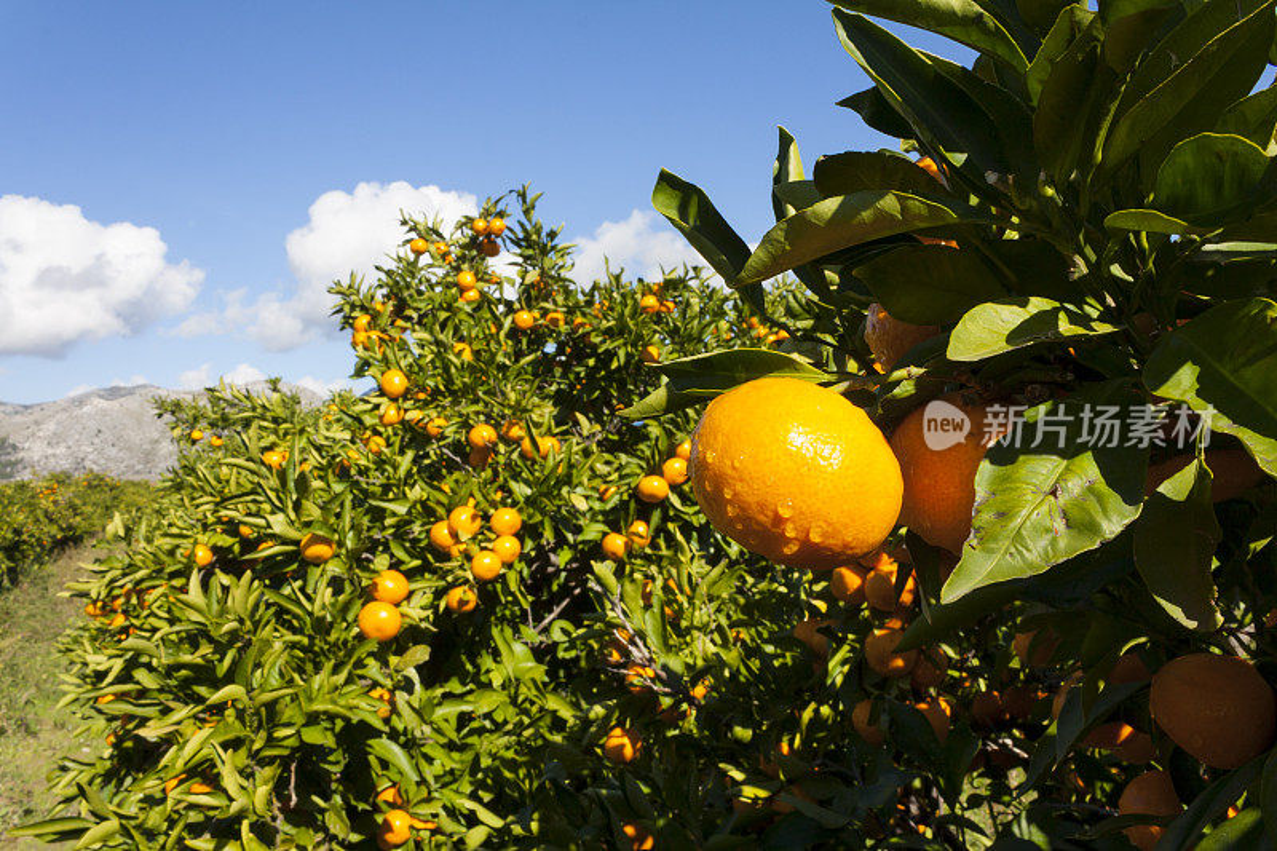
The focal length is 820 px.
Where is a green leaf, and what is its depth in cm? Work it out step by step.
Position in the image: (843, 227)
Opposite edges: (741, 272), (977, 214)
Size in pixels = √((977 − 741)² + (272 − 214)²) = 243 px
True size ≈ 7.7 cm
Distance from the camera = focal length × true size ÷ size in pixels = 820 × 7.7 ÷ 243 = 26.0 cm
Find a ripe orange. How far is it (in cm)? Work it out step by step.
Position in the image: (795, 473)
Opposite edges: (699, 423), (894, 524)
Size in pixels = √((894 − 699)² + (524 − 423)²) = 220 px
True size ≈ 7.7 cm
Distance from the camera = focal length × true size ÷ size in pixels = 820 × 7.7 ÷ 220 = 28.7 cm
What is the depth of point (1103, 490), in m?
0.248
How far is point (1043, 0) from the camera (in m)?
0.295
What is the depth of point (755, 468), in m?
0.288
